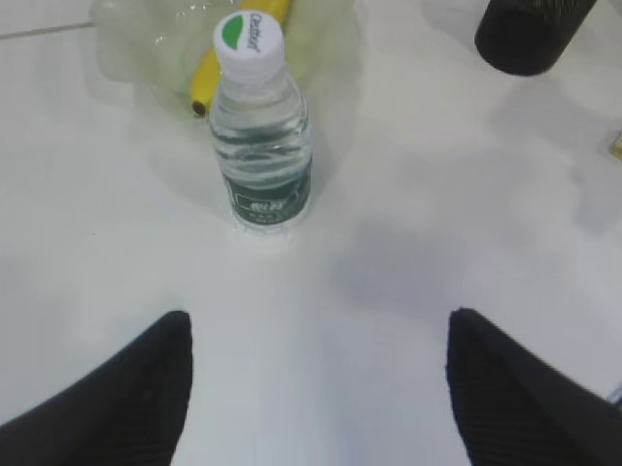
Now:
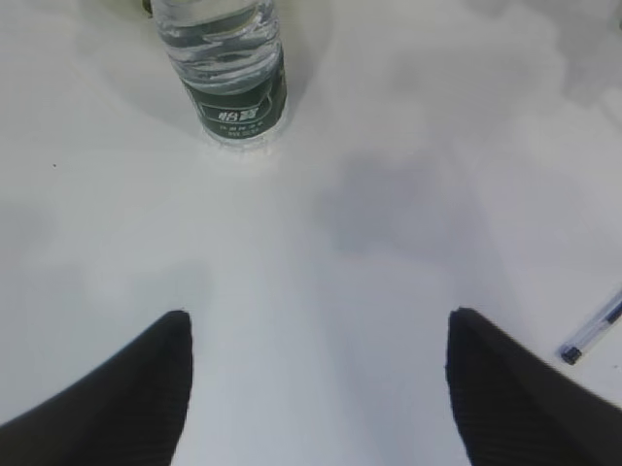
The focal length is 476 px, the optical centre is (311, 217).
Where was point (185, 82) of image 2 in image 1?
[226, 175]
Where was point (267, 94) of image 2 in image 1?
[295, 190]
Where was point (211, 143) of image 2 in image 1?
[237, 226]
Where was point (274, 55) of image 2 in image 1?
[305, 160]
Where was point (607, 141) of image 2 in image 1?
[596, 255]
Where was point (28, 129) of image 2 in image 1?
[75, 201]
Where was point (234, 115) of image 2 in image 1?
[264, 205]
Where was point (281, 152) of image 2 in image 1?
[299, 240]
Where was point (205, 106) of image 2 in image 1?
[240, 196]
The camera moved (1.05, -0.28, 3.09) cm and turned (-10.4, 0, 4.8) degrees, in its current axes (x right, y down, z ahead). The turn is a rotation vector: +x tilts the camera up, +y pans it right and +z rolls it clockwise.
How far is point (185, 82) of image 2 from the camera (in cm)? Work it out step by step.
In image 1: (226, 175)
Lens distortion: small
Corrected for the turn = (226, 175) rotated by (10.4, 0, -4.8) degrees = (216, 93)
Parallax in x = 216 - 185 = 31 px
Pixels from centre = 216 - 311 = -95 px
Depth = (focal length * move right - pixels from centre * move ahead) / parallax = (476 * 1.05 - (-95) * 3.09) / 31 = (499.8 - (-293.55)) / 31 = 793.35 / 31 = 25.6 cm
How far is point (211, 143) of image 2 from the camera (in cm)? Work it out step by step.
In image 1: (237, 226)
Lens distortion: small
Corrected for the turn = (237, 226) rotated by (10.4, 0, -4.8) degrees = (233, 145)
Parallax in x = 233 - 211 = 22 px
Pixels from centre = 233 - 311 = -78 px
Depth = (focal length * move right - pixels from centre * move ahead) / parallax = (476 * 1.05 - (-78) * 3.09) / 22 = (499.8 - (-241.02)) / 22 = 740.82 / 22 = 33.7 cm
